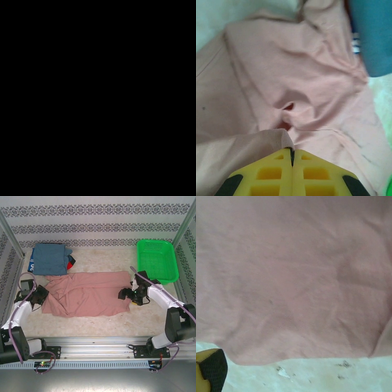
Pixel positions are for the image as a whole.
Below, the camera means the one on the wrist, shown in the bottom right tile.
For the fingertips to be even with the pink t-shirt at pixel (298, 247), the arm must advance 3.5 in.
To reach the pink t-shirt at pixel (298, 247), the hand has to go left.
